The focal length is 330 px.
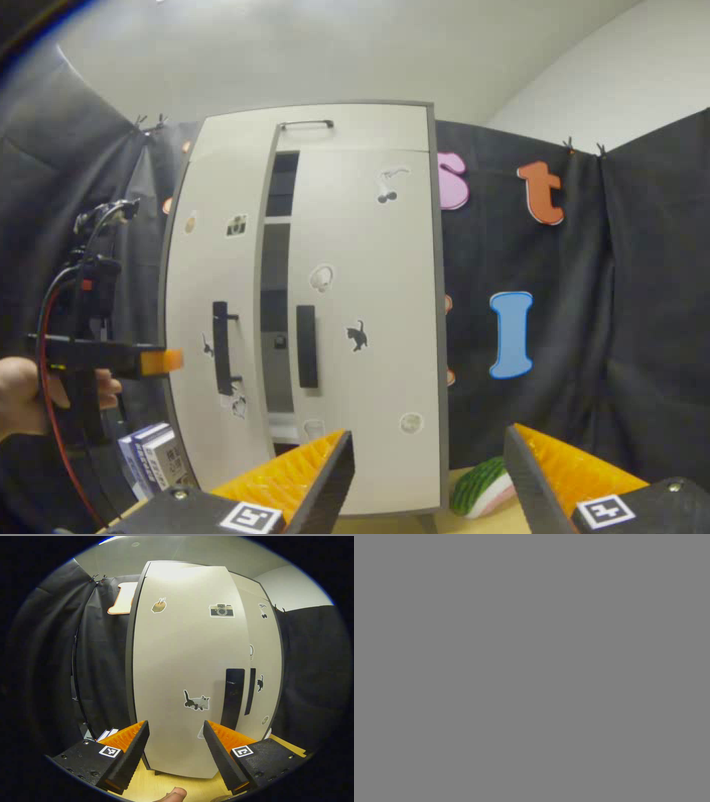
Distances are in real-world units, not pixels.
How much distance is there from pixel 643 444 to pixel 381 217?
1214 millimetres

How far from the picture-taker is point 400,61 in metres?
1.79

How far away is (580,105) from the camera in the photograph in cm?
125.7

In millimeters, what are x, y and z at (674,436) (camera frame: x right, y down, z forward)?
(997, 606, 499)

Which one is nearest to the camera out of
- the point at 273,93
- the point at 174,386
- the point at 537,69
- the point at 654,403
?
the point at 174,386

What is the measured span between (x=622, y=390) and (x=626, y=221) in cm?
73.9

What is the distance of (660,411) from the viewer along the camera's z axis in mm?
598

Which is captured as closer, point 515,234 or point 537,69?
point 515,234

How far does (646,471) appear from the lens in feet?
1.79

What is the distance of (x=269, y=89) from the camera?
207.0 cm

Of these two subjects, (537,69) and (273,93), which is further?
(273,93)

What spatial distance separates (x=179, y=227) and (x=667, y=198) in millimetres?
1431

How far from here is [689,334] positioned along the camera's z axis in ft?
1.88

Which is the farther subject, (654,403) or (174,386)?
(654,403)

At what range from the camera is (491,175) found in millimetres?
1004

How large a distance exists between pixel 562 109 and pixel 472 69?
0.75 meters

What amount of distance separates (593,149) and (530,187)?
0.62m

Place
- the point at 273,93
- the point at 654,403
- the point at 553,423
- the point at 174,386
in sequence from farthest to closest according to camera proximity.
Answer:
the point at 273,93 > the point at 553,423 > the point at 654,403 > the point at 174,386

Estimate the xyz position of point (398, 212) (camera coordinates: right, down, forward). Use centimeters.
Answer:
(7.6, -11.3, 58.0)

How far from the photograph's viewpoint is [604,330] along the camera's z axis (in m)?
0.90

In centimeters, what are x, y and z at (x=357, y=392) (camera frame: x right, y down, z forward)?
(-0.2, 23.4, 50.1)

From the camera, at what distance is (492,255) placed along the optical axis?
0.96m

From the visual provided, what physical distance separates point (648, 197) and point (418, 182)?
0.96 metres
